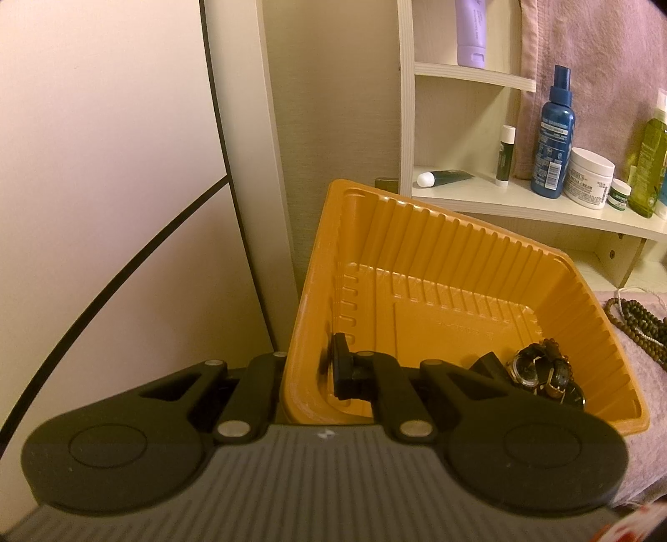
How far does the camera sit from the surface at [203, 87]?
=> The range from the camera to the surface at [203, 87] is 30.2 cm.
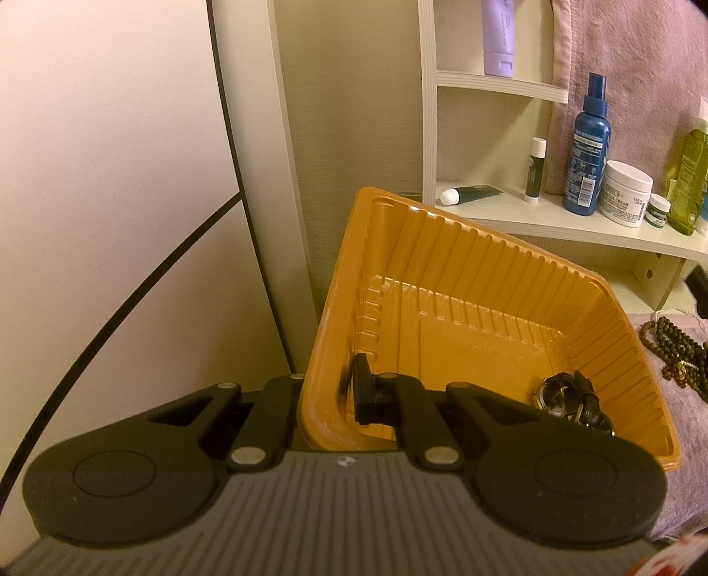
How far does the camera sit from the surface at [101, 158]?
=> The range from the camera to the surface at [101, 158] is 17.6 cm.
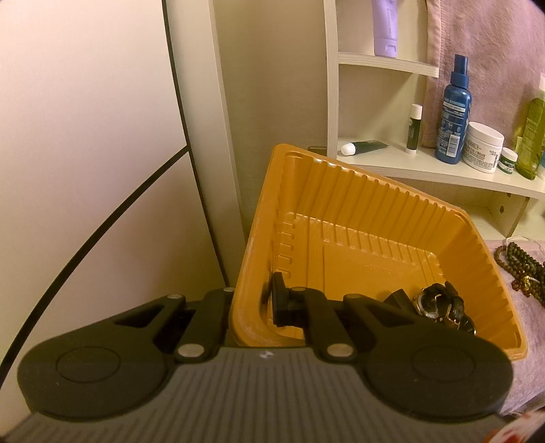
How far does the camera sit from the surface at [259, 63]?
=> The range from the camera to the surface at [259, 63] is 32.2 cm.
